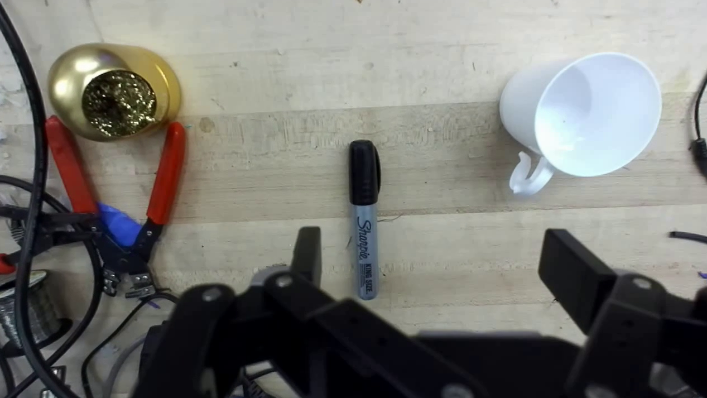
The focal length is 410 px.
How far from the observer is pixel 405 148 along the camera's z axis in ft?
1.094

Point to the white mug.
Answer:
(582, 118)

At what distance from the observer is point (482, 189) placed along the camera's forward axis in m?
0.343

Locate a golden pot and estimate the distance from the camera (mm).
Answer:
(121, 57), 272 mm

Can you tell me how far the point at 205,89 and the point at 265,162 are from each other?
0.239ft

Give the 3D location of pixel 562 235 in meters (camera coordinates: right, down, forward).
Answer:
(0.076, 0.013, 0.148)

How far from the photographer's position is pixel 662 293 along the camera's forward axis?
0.111 metres

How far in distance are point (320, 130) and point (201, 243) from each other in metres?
0.148

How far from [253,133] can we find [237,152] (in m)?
0.022

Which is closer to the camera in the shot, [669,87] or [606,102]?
[606,102]

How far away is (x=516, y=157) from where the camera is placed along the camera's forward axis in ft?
1.095

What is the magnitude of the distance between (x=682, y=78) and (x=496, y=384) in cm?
34.4

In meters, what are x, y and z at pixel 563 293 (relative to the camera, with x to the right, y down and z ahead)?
(0.074, 0.033, 0.143)

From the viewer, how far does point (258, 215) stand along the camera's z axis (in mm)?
356

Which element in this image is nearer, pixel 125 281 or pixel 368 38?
pixel 368 38

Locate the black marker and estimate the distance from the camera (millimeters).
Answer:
[364, 221], 332 millimeters

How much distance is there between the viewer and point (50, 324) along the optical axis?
0.366 meters

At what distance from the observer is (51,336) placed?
14.35 inches

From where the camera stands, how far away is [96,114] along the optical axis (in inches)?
10.63

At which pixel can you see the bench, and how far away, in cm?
(297, 65), 31.5 cm

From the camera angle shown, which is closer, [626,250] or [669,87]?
[669,87]
